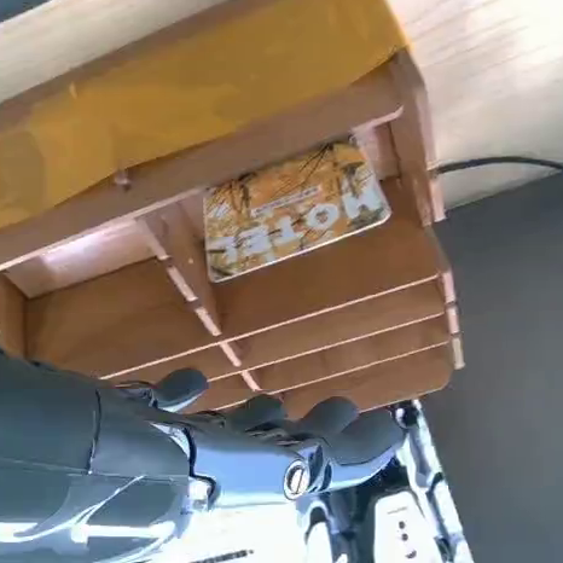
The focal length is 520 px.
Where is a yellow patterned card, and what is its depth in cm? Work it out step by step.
Position in the image: (297, 207)
Opposite edges: (204, 239), (376, 175)
Apparent size = √((376 − 204)² + (239 − 175)²) = 184 px
Physical size ≈ 5.6 cm
Distance from the camera = focal length × physical size ÷ apparent size = 520 × 5.6 ÷ 184 = 15.8 cm
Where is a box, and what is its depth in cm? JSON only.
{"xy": [151, 164], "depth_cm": 18.4}
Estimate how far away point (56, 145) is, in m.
0.20
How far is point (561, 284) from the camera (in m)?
0.33
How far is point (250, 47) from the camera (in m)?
0.18
